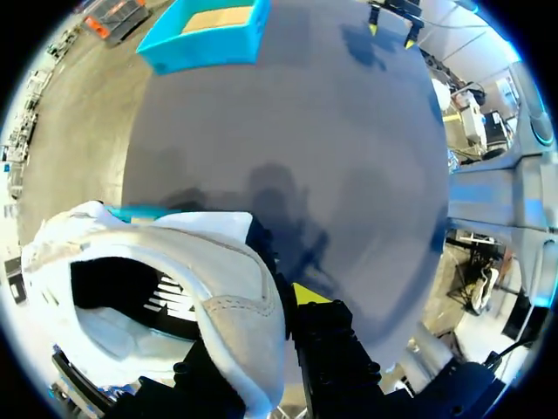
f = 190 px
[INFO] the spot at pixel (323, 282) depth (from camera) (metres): 0.405
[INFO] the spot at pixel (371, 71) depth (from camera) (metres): 0.368
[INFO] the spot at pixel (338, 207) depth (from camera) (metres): 0.393
